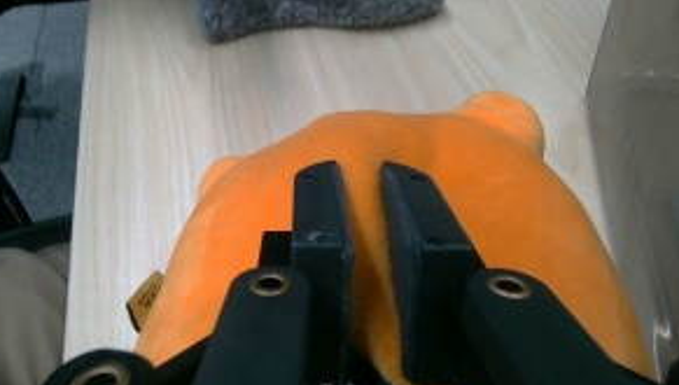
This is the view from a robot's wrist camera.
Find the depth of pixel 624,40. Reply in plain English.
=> From the viewpoint of this photo, pixel 624,40 is 0.200 m away.
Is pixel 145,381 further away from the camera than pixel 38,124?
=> No.
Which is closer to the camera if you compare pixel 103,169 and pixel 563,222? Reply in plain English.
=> Pixel 103,169 and pixel 563,222 differ in depth, and the closer of them is pixel 563,222.
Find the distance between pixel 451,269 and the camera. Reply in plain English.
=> The depth of pixel 451,269 is 0.073 m.
